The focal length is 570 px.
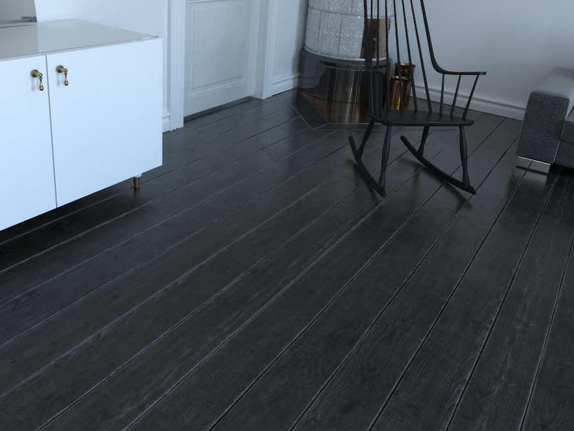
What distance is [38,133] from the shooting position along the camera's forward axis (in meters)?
2.11

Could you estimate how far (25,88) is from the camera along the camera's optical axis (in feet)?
6.57

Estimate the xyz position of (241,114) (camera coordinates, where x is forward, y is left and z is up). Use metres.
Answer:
(3.97, 0.32, 0.70)

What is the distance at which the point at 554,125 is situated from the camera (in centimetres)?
327

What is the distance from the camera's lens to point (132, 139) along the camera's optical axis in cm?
254

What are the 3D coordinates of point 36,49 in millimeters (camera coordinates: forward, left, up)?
(7543, 3356, 2212)

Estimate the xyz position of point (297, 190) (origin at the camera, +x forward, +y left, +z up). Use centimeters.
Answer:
(292, -6, 13)

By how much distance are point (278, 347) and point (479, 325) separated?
2.37 feet

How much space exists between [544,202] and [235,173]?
166 cm

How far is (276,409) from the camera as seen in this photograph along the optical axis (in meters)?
1.63

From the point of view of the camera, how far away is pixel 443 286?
2.24 metres

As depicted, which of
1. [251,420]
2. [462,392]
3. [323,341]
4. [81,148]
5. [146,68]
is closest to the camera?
[251,420]

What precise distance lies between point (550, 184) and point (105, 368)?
2.64 m

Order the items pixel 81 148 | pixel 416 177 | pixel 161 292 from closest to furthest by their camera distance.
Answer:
pixel 161 292 < pixel 81 148 < pixel 416 177

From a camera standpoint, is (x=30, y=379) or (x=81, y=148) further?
(x=81, y=148)

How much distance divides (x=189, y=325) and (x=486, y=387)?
941 millimetres

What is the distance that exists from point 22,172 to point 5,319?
1.78 ft

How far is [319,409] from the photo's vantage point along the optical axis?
165 cm

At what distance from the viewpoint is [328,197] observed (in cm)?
288

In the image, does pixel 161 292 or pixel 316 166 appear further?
pixel 316 166

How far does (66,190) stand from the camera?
232cm

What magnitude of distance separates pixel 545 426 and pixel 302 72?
3.50 meters

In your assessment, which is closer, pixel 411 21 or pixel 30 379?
pixel 30 379
